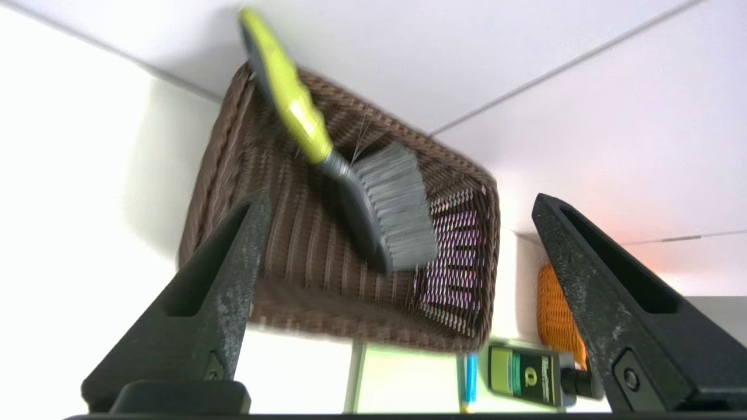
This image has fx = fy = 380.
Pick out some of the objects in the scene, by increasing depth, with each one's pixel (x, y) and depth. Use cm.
1. green and black brush: [383, 199]; 36.0 cm
2. brown woven basket: [314, 280]; 38.2 cm
3. green and black bottle: [547, 377]; 43.2 cm
4. blue pen: [471, 367]; 46.9 cm

